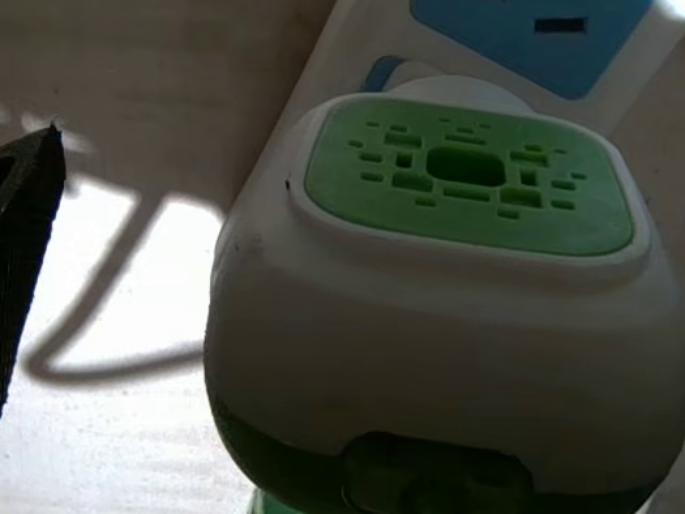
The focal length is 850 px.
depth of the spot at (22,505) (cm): 26.0
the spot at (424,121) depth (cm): 9.7
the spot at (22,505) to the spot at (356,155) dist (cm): 21.5
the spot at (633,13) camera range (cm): 14.1
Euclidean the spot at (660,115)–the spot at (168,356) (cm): 13.3
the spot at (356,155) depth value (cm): 9.0
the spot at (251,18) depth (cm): 17.1
